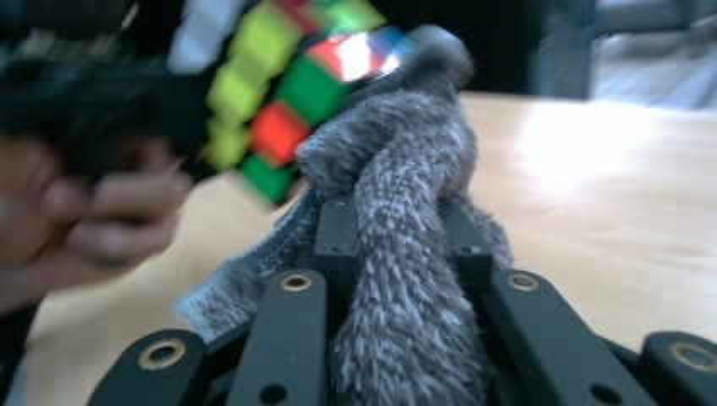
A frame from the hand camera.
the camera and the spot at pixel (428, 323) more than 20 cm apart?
No.
